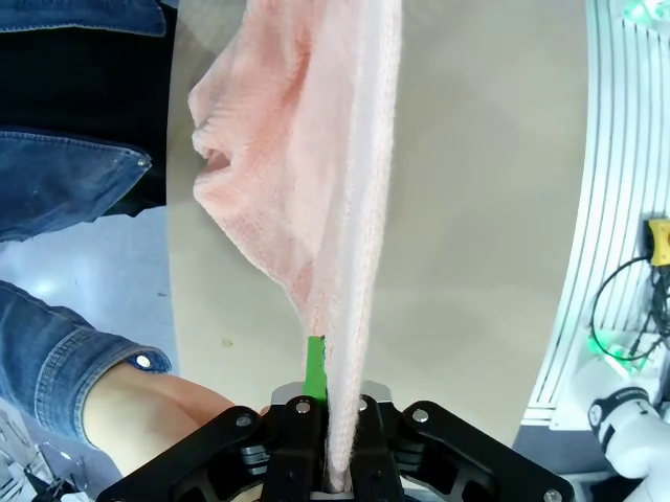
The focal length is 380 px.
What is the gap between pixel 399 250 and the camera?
0.499 meters

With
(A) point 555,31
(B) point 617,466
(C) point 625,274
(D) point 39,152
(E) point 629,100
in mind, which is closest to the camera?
(D) point 39,152

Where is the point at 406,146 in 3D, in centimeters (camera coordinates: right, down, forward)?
(9.3, -14.0, 46.3)

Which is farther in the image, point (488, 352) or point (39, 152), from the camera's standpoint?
point (488, 352)

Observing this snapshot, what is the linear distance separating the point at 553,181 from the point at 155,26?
1.938ft

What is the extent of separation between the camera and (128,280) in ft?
5.524

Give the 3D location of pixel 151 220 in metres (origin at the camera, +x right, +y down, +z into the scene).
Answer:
(-0.819, -0.165, 1.569)

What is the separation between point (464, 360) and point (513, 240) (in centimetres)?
18.8

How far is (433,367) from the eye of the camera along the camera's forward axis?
532 mm

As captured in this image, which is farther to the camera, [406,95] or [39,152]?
[406,95]

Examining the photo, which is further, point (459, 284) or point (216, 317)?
point (216, 317)

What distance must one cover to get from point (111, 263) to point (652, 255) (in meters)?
2.053

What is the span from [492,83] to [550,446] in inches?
74.97

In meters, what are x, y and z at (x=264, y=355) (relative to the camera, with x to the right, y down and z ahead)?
(-0.110, 0.156, 0.583)

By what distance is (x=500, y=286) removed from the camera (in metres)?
0.483

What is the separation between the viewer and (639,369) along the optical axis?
527 millimetres

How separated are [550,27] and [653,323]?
0.579 metres

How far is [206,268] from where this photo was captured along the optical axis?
564 millimetres

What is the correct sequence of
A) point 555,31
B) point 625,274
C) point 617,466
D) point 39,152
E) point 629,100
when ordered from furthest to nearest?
point 625,274 > point 629,100 > point 617,466 > point 555,31 > point 39,152

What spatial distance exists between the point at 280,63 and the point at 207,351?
464mm

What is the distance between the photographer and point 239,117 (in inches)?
15.80

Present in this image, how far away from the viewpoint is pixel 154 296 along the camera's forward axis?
5.480 feet

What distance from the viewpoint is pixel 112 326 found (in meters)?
1.789
